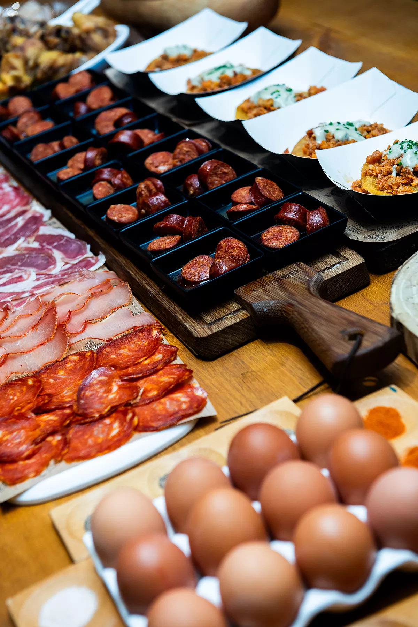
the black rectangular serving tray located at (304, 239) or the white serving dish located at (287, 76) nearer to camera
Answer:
the black rectangular serving tray
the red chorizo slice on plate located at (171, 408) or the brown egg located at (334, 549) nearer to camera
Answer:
the brown egg
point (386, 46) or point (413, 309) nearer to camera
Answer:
point (413, 309)
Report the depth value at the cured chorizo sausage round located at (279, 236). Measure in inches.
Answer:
approx. 28in
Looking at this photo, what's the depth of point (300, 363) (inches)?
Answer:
approx. 26in
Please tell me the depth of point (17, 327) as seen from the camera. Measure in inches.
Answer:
approx. 28in
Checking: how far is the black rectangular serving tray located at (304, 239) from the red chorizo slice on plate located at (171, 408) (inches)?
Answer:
approx. 7in
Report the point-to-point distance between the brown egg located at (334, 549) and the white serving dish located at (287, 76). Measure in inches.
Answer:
approx. 24in
